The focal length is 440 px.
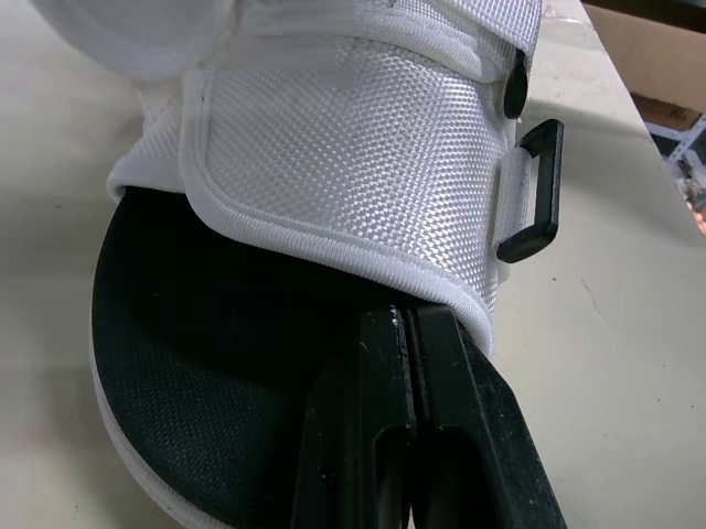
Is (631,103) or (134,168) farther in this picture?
(631,103)

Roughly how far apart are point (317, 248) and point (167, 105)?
0.064m

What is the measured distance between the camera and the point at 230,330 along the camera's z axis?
9.4cm

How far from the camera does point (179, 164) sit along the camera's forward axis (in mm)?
92

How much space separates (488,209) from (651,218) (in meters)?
0.172

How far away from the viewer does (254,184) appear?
0.082m

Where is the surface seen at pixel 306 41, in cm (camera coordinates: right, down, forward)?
(-1.1, -4.9, 9.3)

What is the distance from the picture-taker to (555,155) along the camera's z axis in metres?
0.100

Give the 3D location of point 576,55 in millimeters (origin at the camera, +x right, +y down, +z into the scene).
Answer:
(181, -176, 352)

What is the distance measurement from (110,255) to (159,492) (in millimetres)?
55

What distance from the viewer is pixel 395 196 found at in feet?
0.264

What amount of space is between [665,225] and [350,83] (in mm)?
205

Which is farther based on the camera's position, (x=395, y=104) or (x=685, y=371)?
(x=685, y=371)

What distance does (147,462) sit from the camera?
8.0cm

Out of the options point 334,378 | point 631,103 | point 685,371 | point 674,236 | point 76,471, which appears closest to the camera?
point 334,378

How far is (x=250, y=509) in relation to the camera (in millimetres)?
75

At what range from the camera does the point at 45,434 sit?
0.099 meters

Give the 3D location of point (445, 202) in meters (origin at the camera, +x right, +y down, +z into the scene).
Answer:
(0.018, -0.013, 0.087)

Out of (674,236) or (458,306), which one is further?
(674,236)

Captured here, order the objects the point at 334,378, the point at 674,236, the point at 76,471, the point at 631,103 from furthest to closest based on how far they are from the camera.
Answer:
the point at 631,103 > the point at 674,236 > the point at 76,471 > the point at 334,378

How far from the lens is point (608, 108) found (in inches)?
11.78

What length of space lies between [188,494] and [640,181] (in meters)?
0.270
